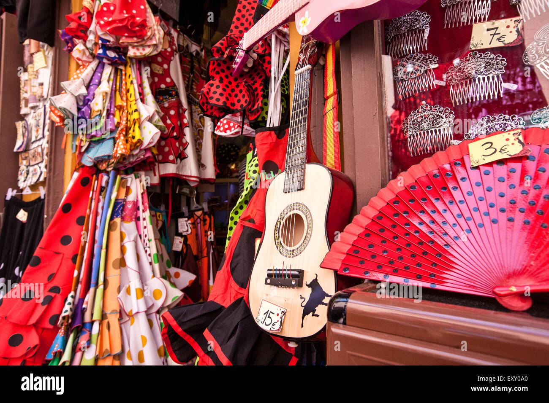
- Okay, and how long is the guitar bridge located at column 284, row 277? Use centimetres. Number only.
= 7.3
- I'd like the real length of the guitar string located at column 298, row 142, please. Use centimetres. Number only.
= 54.2
- The hanging garment located at column 230, row 290 is how far from the camera? Use centimetres. Number only.
= 95.9
- Before I go further, how long is the acoustic guitar located at column 299, row 229? Use centimetres. Number only.
= 60.6
